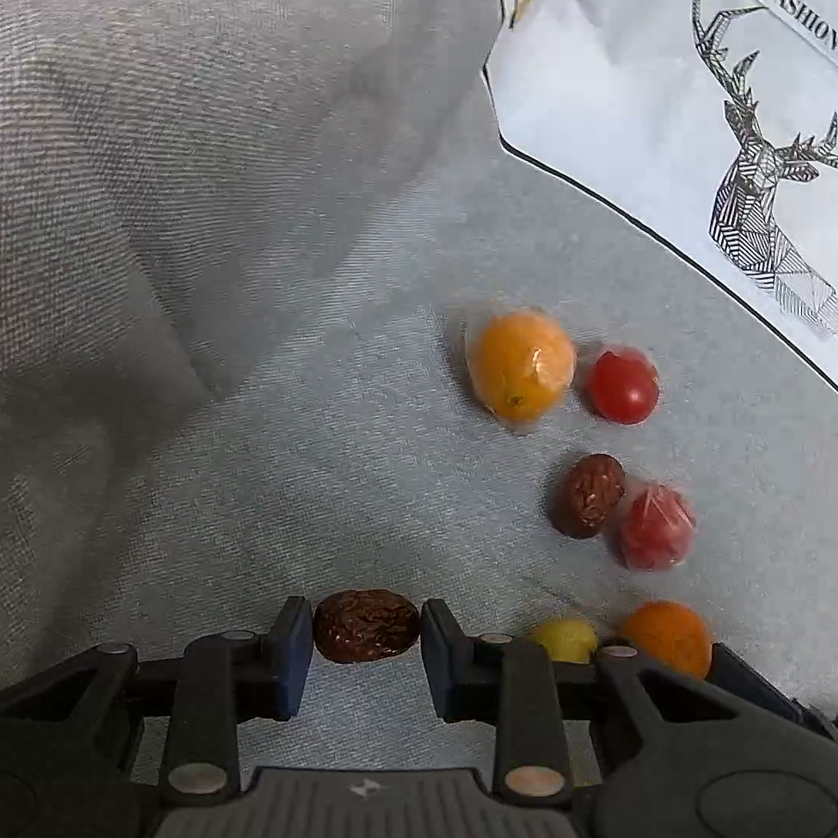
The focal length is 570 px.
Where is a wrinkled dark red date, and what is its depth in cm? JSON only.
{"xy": [366, 627], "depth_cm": 14.0}
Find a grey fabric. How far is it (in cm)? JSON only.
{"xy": [310, 450], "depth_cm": 19.3}
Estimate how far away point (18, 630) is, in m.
0.11
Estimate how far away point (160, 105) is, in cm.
8.2
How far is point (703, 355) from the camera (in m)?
0.24
